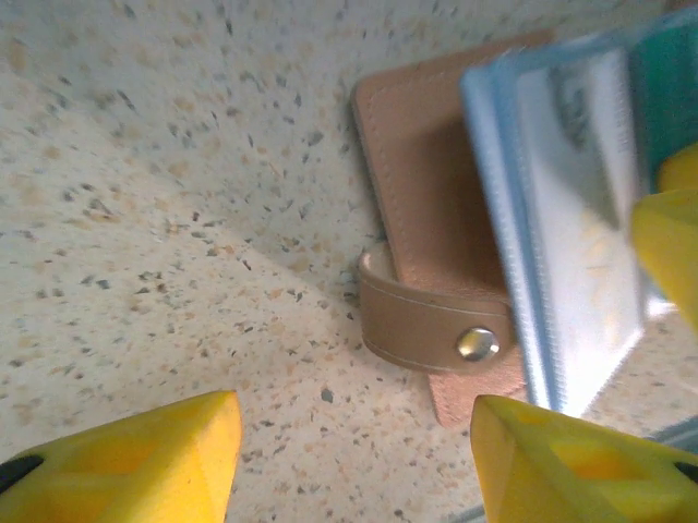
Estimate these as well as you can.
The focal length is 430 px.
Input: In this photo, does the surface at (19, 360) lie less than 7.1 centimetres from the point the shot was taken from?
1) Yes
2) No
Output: 2) No
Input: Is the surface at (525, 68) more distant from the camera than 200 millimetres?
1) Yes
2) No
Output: 2) No
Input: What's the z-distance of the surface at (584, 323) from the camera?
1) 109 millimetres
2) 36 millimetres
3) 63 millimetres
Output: 1) 109 millimetres
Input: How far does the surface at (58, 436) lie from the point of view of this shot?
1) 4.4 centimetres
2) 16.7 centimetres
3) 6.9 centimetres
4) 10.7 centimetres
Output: 4) 10.7 centimetres
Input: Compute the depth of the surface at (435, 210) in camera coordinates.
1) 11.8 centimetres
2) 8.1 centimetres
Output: 1) 11.8 centimetres
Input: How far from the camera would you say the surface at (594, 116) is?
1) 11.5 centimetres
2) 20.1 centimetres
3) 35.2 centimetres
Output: 1) 11.5 centimetres
